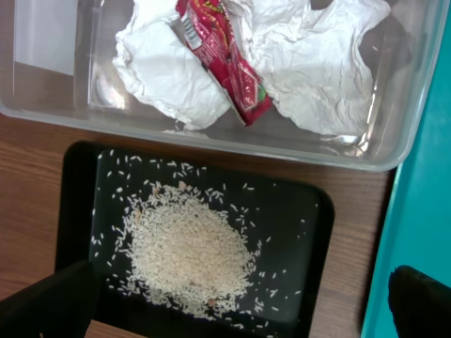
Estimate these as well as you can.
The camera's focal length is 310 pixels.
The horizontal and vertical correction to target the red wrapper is 3 mm left and 28 mm up.
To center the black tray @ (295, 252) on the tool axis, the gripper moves 51 mm right and 137 mm down.
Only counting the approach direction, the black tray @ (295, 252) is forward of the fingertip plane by 168 mm.
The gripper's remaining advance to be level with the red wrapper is 204 mm.
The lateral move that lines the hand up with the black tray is 51 mm right.
